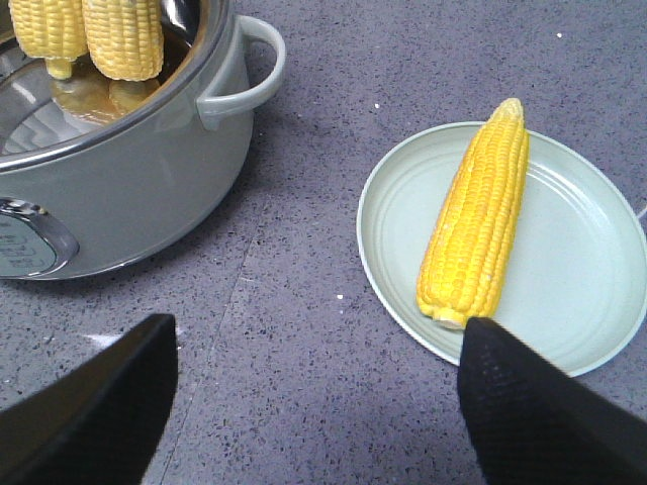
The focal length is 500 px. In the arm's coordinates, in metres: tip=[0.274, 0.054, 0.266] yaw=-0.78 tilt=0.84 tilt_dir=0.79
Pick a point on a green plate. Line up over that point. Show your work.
Green plate: pixel (573, 300)
Where the gripper would land: (315, 432)
Error right in the image ≈ 0.173 m
Error up in the image ≈ 0.085 m
Image right, in the arm's axes = (cos(yaw), sin(yaw)) = (cos(-0.78), sin(-0.78)) = (0.711, -0.703)
Image up, in the arm's axes = (-sin(yaw), cos(yaw)) = (0.703, 0.711)
Move = error right × image right + error up × image up = 0.173 × (0.711, -0.703) + 0.085 × (0.703, 0.711) = (0.183, -0.061) m
Goal = tip + move = (0.274, 0.054) + (0.183, -0.061) = (0.457, -0.007) m
Distance to move = √(0.183² + (-0.061)²) = 0.193 m
Lined up before moving (within 0.02 m)? 0.193 ≥ 0.02, so no
